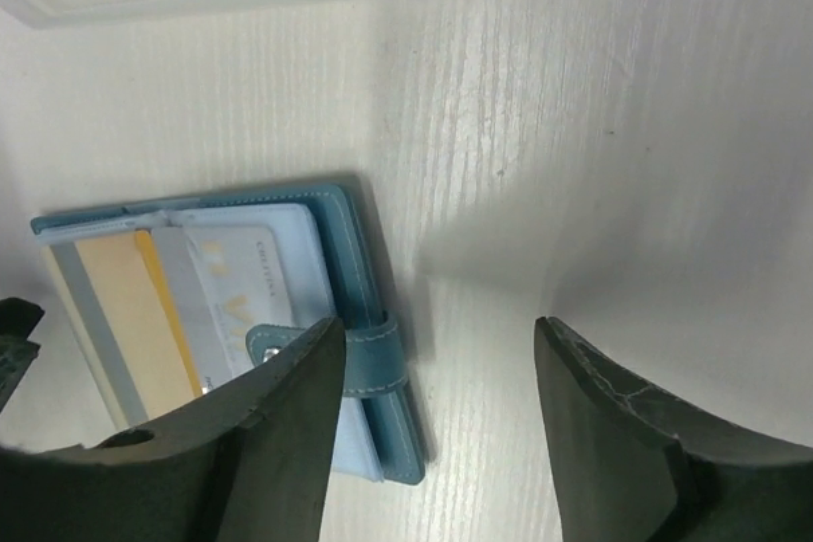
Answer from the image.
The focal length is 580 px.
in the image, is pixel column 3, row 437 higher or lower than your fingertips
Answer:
Lower.
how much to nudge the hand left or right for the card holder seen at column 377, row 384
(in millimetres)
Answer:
Left 18 millimetres.
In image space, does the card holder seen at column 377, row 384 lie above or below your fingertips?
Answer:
Below.
